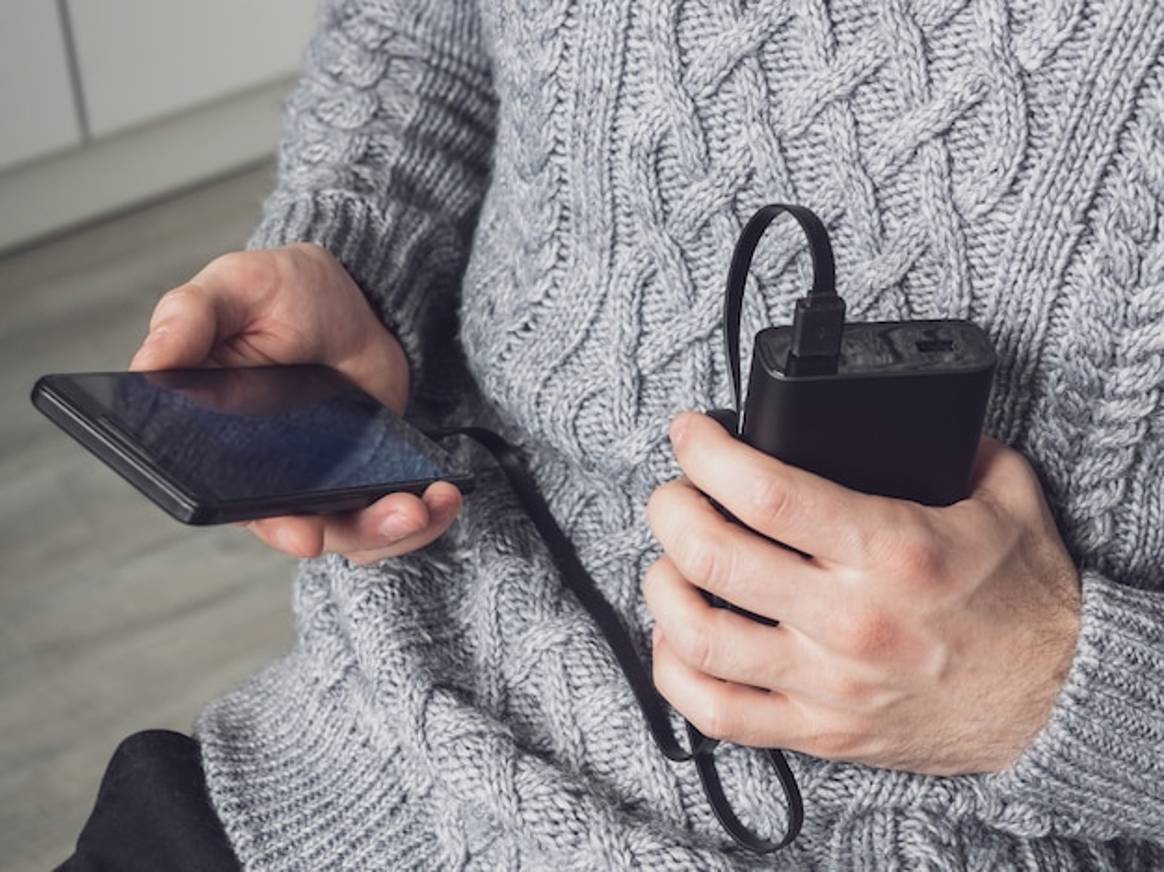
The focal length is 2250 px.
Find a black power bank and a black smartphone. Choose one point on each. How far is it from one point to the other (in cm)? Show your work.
Black power bank: pixel (878, 408), depth ≈ 67.2 cm
Black smartphone: pixel (244, 439), depth ≈ 76.7 cm
Offset across the image ≈ 20.4 cm
Depth offset = 76.7 - 67.2 = 9.5 cm
Distance = √(offset across the image² + depth offset²) = √(20.4² + 9.5²) = 22.5 cm
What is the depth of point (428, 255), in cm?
88.6
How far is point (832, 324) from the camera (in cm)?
65.5
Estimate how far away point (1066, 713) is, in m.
0.701
